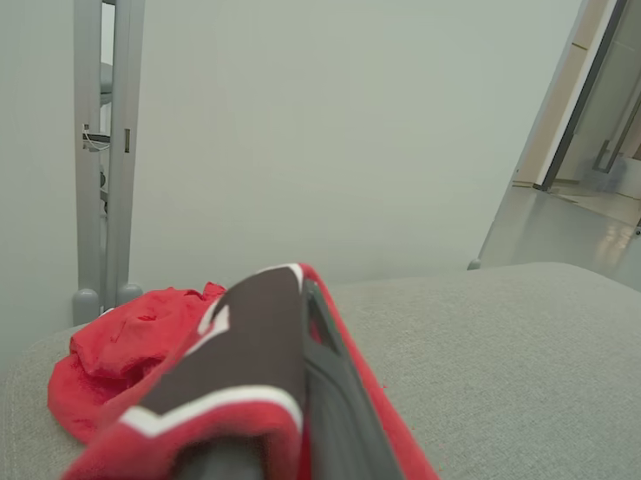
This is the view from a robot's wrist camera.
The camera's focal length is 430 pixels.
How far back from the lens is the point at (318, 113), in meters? ~0.754 metres
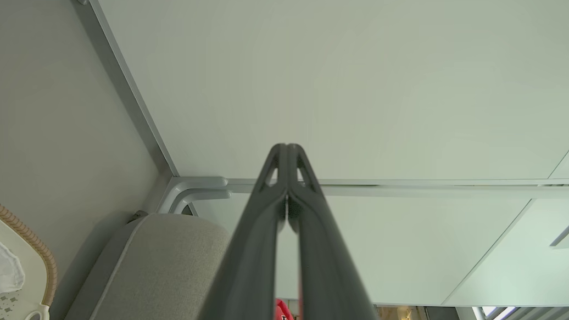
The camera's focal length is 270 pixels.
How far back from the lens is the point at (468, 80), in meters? ~0.587 metres
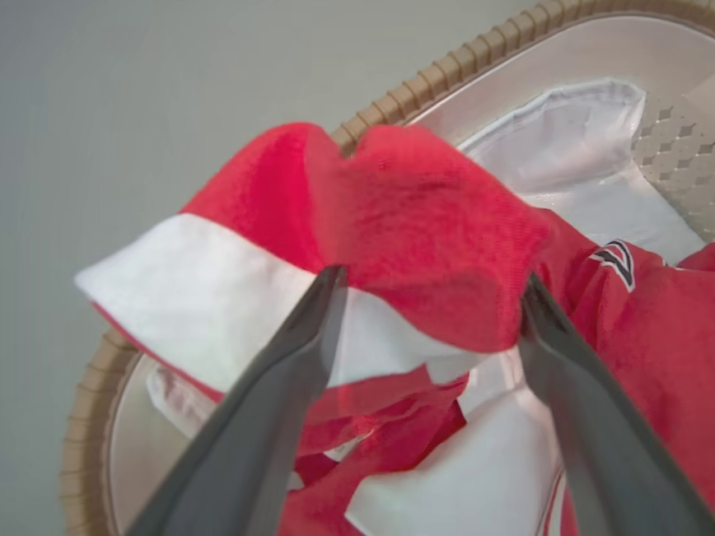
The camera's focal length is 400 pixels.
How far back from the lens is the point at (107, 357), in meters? ~0.146 metres
